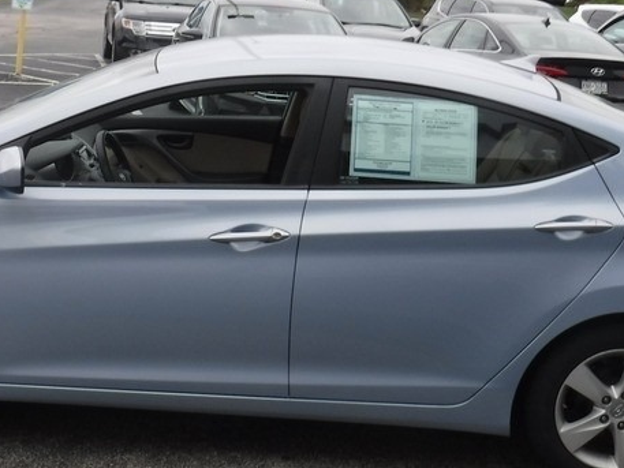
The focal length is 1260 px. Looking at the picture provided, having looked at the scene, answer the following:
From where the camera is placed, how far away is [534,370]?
179 inches

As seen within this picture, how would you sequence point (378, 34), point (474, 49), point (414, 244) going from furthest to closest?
point (378, 34), point (474, 49), point (414, 244)

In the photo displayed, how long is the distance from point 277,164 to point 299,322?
566mm

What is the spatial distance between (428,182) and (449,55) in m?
0.85

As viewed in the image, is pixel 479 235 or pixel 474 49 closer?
pixel 479 235

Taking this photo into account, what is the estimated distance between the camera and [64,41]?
1183 inches

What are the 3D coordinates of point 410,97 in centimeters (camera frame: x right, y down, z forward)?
(35, -49, 454)

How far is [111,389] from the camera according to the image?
14.7 feet

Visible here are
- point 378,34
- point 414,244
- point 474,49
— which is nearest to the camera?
point 414,244

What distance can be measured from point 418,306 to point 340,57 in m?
0.97

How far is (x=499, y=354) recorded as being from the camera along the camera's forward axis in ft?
14.7

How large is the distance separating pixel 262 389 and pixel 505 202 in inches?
42.3

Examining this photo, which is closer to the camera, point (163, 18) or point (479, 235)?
point (479, 235)

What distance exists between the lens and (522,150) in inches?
179

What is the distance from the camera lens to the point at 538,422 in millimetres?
4555

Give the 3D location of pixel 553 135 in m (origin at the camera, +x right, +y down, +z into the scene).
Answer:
(0.86, -0.35, 4.55)

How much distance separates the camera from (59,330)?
14.5 ft

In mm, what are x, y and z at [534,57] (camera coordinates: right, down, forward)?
(2211, -1754, 12577)

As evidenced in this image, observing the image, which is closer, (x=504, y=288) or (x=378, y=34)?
(x=504, y=288)

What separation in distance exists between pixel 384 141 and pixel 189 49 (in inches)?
42.5

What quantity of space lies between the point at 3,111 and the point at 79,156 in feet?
2.16

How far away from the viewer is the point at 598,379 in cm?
453

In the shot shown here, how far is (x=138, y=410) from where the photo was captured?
16.2 ft
